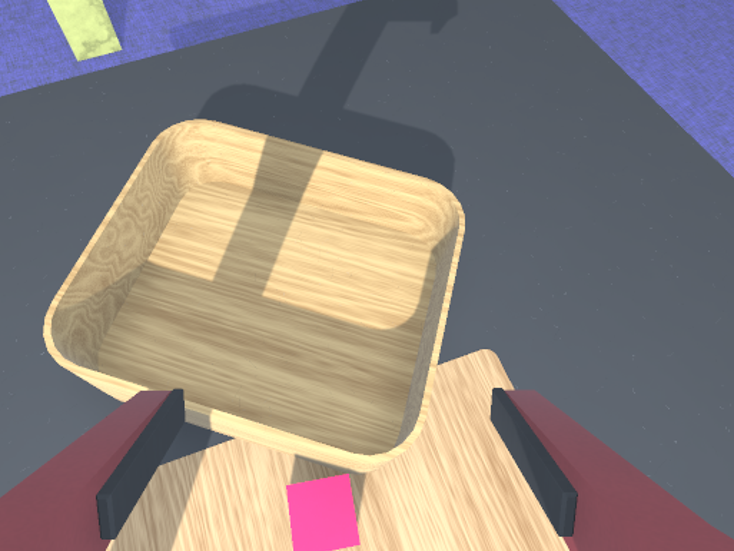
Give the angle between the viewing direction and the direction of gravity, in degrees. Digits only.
27
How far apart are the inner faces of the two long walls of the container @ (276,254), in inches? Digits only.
9.9
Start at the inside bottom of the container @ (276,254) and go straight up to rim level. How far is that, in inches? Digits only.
3.7
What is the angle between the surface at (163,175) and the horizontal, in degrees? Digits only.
90
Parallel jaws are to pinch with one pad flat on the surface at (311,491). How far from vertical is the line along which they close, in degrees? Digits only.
0
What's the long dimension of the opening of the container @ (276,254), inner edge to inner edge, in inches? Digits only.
11.6
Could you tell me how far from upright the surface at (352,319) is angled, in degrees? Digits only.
90
